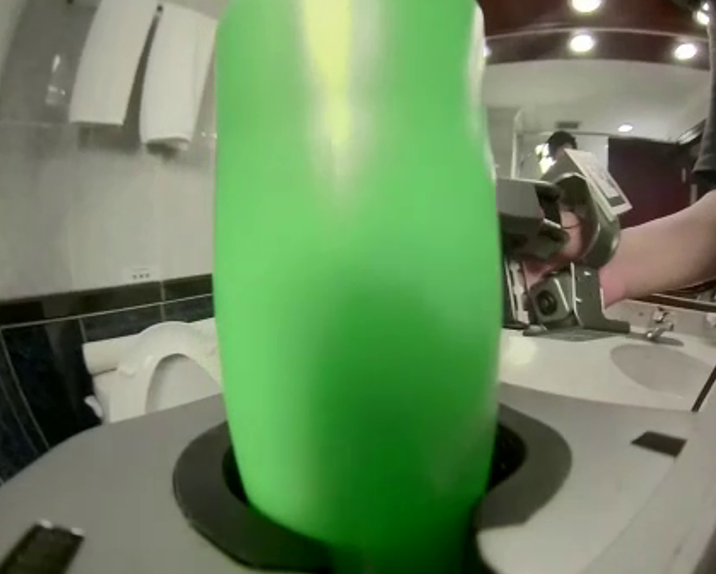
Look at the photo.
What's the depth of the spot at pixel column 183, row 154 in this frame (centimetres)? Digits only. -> 59.5
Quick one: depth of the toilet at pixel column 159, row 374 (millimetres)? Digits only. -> 517
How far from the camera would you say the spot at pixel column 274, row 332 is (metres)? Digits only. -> 0.049
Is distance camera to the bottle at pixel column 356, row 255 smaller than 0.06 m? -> Yes
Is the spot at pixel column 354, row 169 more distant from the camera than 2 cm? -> Yes
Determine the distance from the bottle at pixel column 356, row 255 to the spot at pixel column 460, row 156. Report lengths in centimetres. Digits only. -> 3.0
